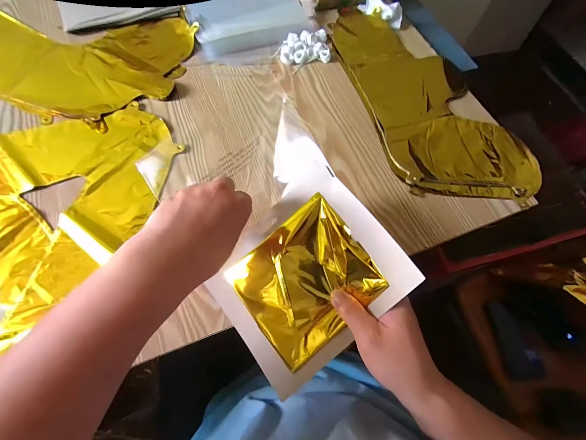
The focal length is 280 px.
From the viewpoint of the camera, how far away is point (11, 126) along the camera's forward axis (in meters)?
0.396

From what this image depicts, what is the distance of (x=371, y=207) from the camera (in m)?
0.373

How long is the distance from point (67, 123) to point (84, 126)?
2.5 cm

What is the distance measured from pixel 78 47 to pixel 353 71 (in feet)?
1.540

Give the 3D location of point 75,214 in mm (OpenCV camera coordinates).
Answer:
(-270, -7, 345)

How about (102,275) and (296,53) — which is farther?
(296,53)

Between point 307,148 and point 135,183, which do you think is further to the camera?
point 135,183

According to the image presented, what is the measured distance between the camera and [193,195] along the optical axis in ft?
0.724

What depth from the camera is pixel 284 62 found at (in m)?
0.479

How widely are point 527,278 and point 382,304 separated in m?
0.646

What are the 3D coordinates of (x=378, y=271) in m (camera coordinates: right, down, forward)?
(0.079, 0.047, 0.257)

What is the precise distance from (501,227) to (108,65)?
921mm

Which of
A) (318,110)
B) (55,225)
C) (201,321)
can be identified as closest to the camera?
(201,321)

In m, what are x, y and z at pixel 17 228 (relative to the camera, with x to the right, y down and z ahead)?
(-0.332, 0.010, 0.334)

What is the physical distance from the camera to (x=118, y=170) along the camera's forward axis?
37.7 centimetres

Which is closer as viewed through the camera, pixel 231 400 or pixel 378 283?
pixel 378 283

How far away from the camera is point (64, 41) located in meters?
0.473

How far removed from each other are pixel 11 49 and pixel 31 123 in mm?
179

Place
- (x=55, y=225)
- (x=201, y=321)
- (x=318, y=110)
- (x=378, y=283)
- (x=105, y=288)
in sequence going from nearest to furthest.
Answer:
(x=105, y=288) < (x=378, y=283) < (x=201, y=321) < (x=55, y=225) < (x=318, y=110)

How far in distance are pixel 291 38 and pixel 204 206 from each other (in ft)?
1.400

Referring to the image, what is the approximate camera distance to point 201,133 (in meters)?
0.410

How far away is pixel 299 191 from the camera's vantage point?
0.316m

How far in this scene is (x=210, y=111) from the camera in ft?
1.409
